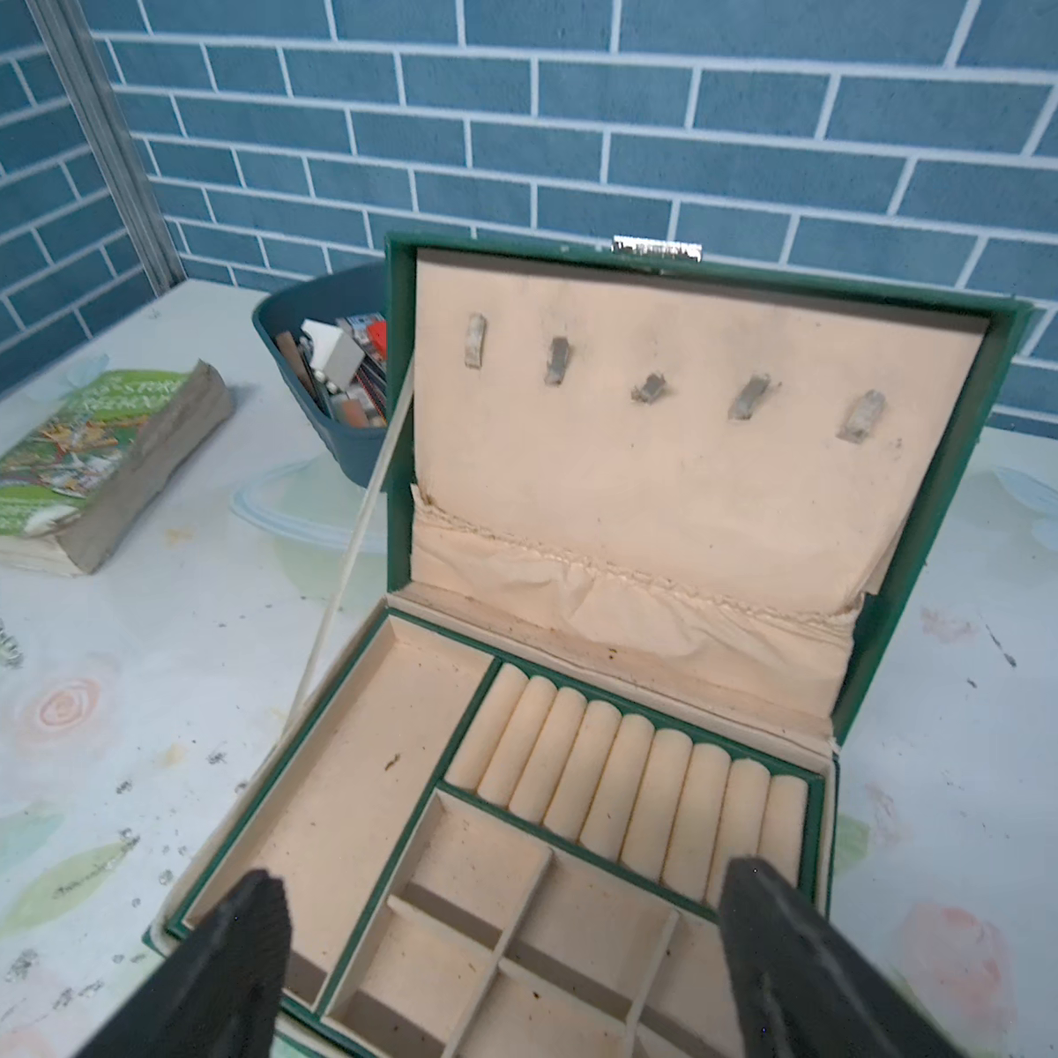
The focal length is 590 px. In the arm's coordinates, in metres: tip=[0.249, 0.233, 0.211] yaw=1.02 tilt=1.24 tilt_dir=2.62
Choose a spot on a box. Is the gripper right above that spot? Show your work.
Box: pixel (666, 497)
Going straight down, the gripper lands at: (516, 1041)
Offset right in the image ≈ 0.074 m
Offset up in the image ≈ 0.176 m
Image right, in the arm's axes = (cos(yaw), sin(yaw)) = (cos(1.02), sin(1.02)) = (0.523, 0.852)
Image up, in the arm's axes = (-sin(yaw), cos(yaw)) = (-0.852, 0.523)
Move = offset right * image right + offset up * image up = 0.074 * (0.523, 0.852) + 0.176 * (-0.852, 0.523) = (-0.111, 0.155) m
Goal = tip + move = (0.249, 0.233) + (-0.111, 0.155) = (0.138, 0.388) m
Distance to move = sqrt((-0.111)^2 + 0.155^2) = 0.191 m
Lined up (within 0.02 m)? 0.191 >= 0.02, so no
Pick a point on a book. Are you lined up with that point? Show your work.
Book: pixel (49, 509)
Going straight down, the gripper lands at: (516, 1041)
Offset right in the image ≈ -0.312 m
Offset up in the image ≈ 0.265 m
Image right, in the arm's axes = (cos(yaw), sin(yaw)) = (cos(1.02), sin(1.02)) = (0.523, 0.852)
Image up, in the arm's axes = (-sin(yaw), cos(yaw)) = (-0.852, 0.523)
Move = offset right * image right + offset up * image up = -0.312 * (0.523, 0.852) + 0.265 * (-0.852, 0.523) = (-0.389, -0.127) m
Goal = tip + move = (0.249, 0.233) + (-0.389, -0.127) = (-0.140, 0.106) m
Distance to move = sqrt((-0.389)^2 + (-0.127)^2) = 0.409 m
Lined up (within 0.02 m)? 0.409 >= 0.02, so no
